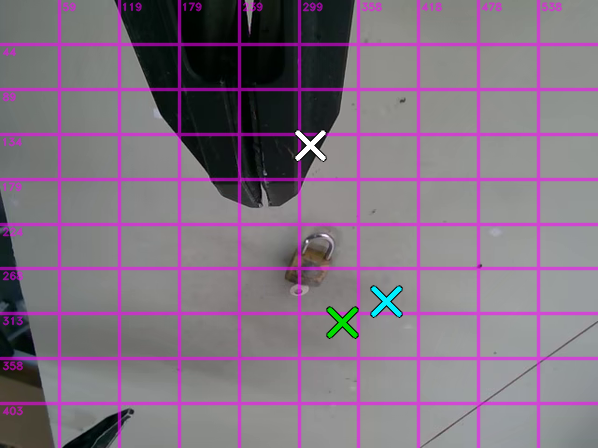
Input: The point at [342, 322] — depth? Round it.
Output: 26 centimeters
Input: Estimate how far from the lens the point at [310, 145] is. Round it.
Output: 7 centimeters
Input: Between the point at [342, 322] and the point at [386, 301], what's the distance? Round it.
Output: 4 centimeters
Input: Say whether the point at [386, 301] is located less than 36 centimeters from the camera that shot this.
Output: yep
